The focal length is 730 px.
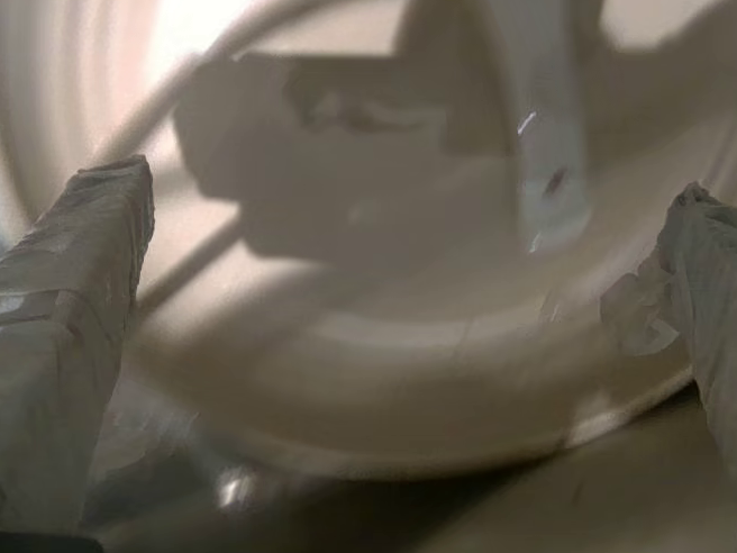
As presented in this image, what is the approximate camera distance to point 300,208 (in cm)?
19.0

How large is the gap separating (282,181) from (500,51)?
0.209 feet

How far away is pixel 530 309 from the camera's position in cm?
20.8

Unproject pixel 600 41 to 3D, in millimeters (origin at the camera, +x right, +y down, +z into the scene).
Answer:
(58, -59, 180)

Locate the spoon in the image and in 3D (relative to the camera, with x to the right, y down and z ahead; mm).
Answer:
(528,73), at (40, -51, 181)

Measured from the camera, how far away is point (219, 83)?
0.174 metres

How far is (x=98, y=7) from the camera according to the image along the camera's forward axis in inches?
6.40

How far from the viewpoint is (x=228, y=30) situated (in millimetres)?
169

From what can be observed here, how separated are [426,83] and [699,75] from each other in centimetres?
7.0

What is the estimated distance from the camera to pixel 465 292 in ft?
0.676

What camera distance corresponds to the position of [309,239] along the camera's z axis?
0.193 meters

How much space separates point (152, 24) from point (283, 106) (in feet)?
0.120

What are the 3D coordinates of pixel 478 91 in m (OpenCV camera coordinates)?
(0.028, -0.047, 0.182)

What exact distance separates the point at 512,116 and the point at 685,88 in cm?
4.5

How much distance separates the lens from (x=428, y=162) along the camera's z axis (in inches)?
7.42

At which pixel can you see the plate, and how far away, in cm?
(338, 366), 20.5 cm
